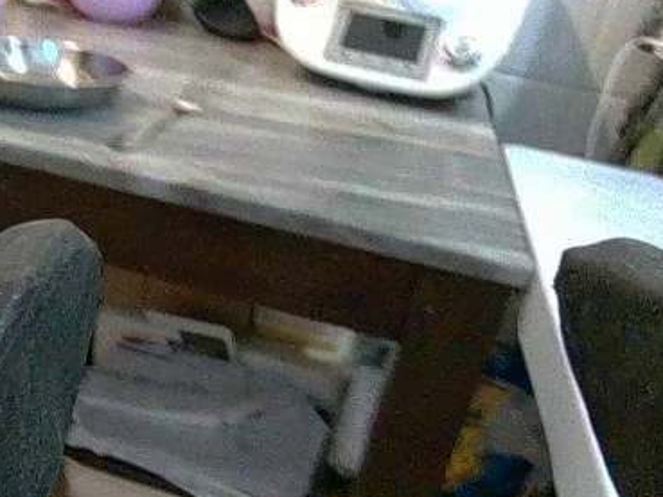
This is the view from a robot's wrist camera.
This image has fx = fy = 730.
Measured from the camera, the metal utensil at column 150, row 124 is 21.9 inches away.
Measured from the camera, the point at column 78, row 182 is 18.7 inches away.
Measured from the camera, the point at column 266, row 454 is 35.9 inches away.
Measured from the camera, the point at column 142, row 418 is 35.1 inches away.
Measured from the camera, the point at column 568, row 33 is 41.3 inches away.
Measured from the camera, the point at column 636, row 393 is 3.4 inches away.
